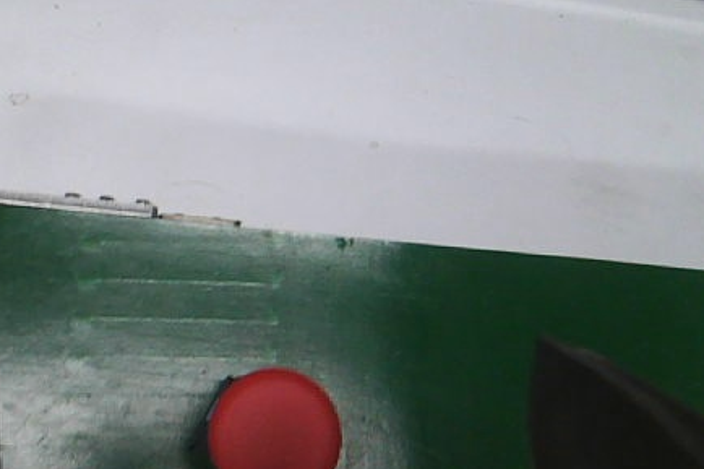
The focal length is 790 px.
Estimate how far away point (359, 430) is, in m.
0.302
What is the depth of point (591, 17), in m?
0.447
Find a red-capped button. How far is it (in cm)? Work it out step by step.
Position in the image: (276, 432)
Endpoints: (208, 436), (341, 436)
Size in pixels = 341 - 208 = 133 px
Actual size ≈ 3.9 cm
Depth = focal length * actual size / size in pixels = 790 * 3.9 / 133 = 23.2 cm
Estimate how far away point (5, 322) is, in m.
0.296
